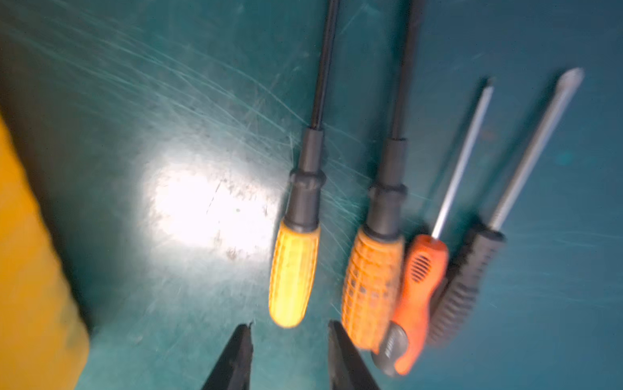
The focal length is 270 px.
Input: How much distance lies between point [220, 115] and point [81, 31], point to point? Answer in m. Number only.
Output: 0.055
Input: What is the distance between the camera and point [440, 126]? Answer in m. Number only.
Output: 0.127
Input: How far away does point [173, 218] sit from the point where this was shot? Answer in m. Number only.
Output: 0.125
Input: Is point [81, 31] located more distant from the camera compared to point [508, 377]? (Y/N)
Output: N
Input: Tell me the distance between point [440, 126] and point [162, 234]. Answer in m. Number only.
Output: 0.139
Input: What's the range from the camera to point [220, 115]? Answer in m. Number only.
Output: 0.109
